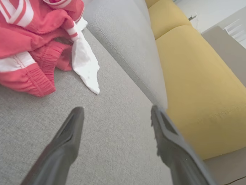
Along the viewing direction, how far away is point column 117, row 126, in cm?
30.3
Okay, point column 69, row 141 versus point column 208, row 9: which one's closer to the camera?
point column 69, row 141
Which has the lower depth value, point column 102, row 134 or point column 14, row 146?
point column 14, row 146
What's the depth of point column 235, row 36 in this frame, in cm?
184.3
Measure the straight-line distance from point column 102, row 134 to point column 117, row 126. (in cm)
4.6
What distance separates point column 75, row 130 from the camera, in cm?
8.6
